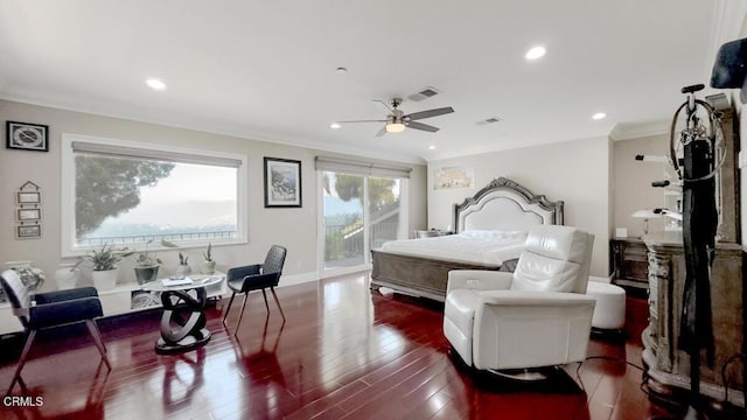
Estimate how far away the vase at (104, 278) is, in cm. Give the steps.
Opposite edges: (91, 278), (117, 278)
Real size ~ 28.2 cm
Size in pixels = 117 - 91 = 26 px
Focal length ~ 310 px
Distance = focal length * real size / size in pixels = 310 * 28.2 / 26 = 336.2 cm
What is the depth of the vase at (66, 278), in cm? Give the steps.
Opposite edges: (66, 263), (66, 289)
Real size ~ 27.7 cm
Size in pixels = 289 - 263 = 26 px
Distance = focal length * real size / size in pixels = 310 * 27.7 / 26 = 330.3 cm
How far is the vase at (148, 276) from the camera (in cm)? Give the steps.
Opposite edges: (134, 270), (159, 270)
Real size ~ 29.2 cm
Size in pixels = 159 - 134 = 25 px
Distance = focal length * real size / size in pixels = 310 * 29.2 / 25 = 362.1 cm
